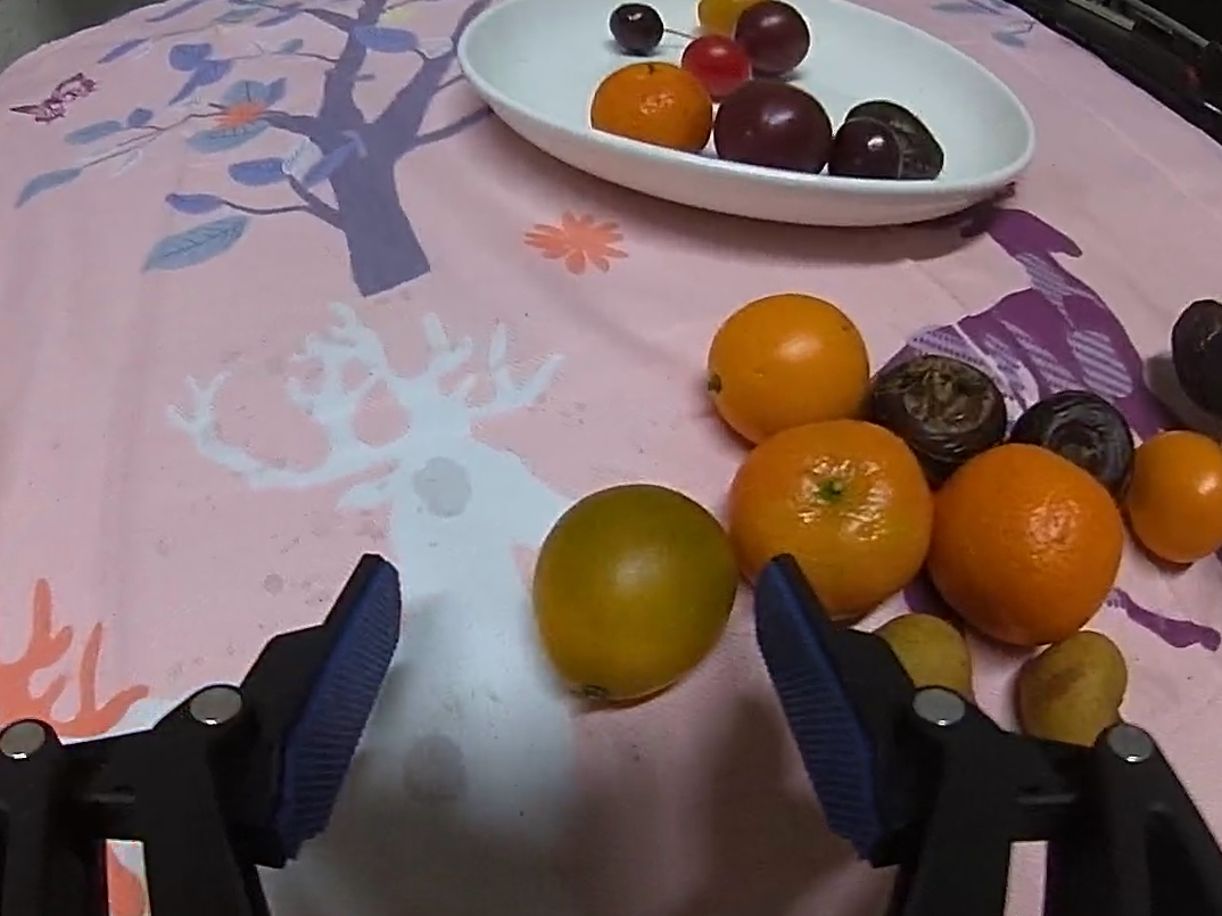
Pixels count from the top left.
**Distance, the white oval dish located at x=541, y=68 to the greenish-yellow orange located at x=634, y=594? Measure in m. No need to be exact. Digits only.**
0.27

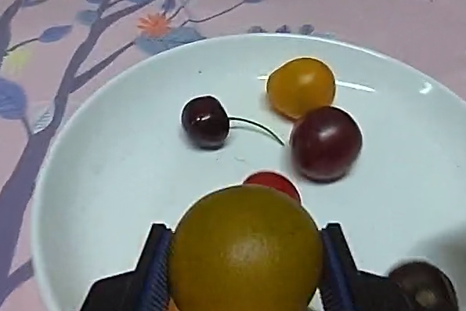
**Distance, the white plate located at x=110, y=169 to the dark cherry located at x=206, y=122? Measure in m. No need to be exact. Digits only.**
0.06

